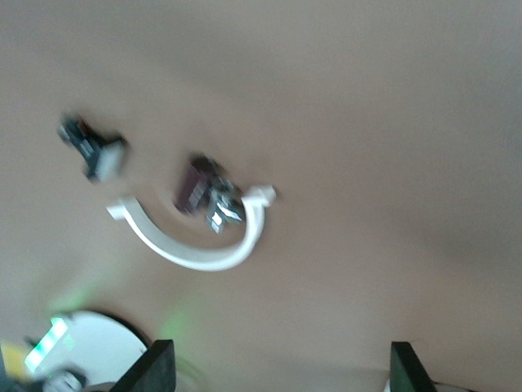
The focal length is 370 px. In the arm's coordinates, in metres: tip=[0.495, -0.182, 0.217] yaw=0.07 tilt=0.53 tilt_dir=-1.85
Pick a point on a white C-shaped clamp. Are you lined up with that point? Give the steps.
White C-shaped clamp: at (196, 258)
Where the gripper would land: (338, 161)
Offset right in the image ≈ -0.167 m
Offset up in the image ≈ -0.134 m
Image right, in the arm's axes = (cos(yaw), sin(yaw)) = (cos(0.07), sin(0.07)) = (0.998, 0.070)
Image up, in the arm's axes = (-sin(yaw), cos(yaw)) = (-0.070, 0.998)
Move = offset right · image right + offset up · image up = -0.167 · (0.998, 0.070) + (-0.134) · (-0.070, 0.998) = (-0.157, -0.145) m
Target = tip + move = (0.495, -0.182) + (-0.157, -0.145) = (0.338, -0.327) m
Length of the move = √((-0.157)² + (-0.145)²) = 0.214 m
Lined up (within 0.02 m)? 0.214 ≥ 0.02, so no
